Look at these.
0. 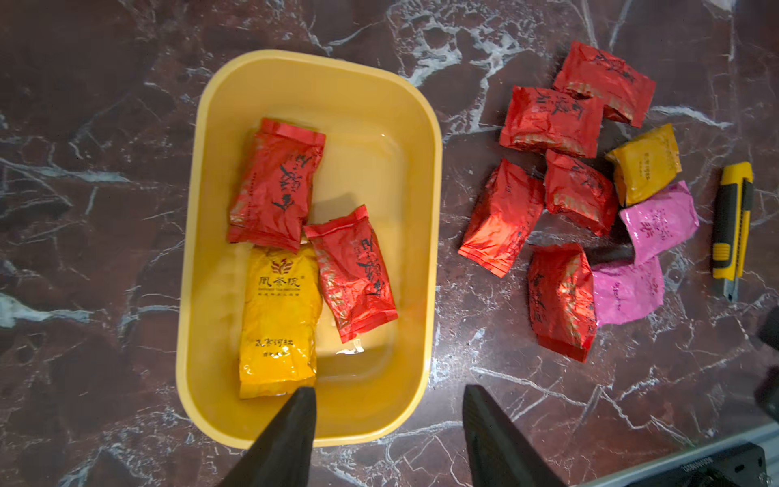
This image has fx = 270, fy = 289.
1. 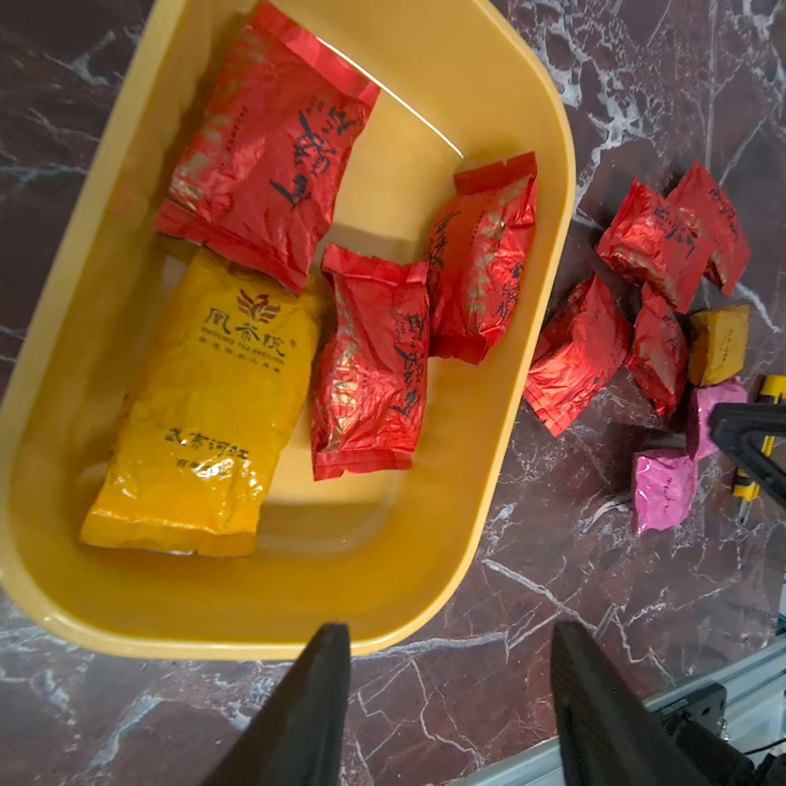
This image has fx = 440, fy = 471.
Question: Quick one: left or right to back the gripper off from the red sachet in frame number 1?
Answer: Right

